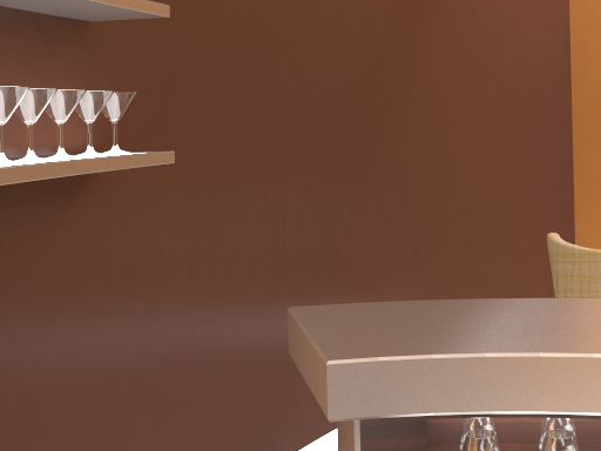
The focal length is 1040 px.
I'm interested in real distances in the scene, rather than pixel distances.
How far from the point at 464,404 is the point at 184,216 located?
2087mm

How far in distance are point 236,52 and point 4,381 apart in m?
1.72

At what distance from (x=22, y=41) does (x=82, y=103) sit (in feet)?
0.72

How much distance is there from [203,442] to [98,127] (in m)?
1.28

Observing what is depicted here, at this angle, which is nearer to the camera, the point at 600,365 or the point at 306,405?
the point at 600,365

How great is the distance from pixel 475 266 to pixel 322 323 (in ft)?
13.0

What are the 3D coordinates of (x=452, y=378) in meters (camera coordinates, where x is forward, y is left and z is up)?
(1.71, -0.25, -0.25)

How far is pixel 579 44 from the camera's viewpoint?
663 cm

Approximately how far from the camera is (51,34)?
2891 millimetres

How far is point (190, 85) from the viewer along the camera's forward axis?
3.68 meters

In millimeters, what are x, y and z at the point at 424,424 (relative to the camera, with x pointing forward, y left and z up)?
(1772, -209, -334)

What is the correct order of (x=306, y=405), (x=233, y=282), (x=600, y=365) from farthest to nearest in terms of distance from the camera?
1. (x=306, y=405)
2. (x=233, y=282)
3. (x=600, y=365)

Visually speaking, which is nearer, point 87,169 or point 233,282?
point 87,169

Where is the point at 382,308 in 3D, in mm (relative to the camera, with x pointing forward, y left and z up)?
(2141, -167, -169)

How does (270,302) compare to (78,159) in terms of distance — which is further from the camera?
(270,302)

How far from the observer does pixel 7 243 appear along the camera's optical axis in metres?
2.70

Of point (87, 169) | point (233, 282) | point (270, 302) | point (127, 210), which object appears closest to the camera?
point (87, 169)

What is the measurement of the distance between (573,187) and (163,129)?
395 cm

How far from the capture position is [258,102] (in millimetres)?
4132

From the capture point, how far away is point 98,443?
317 centimetres

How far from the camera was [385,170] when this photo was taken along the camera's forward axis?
508 cm

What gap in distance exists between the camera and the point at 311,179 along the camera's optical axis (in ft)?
14.8

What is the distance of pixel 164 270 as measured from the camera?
3.54 metres
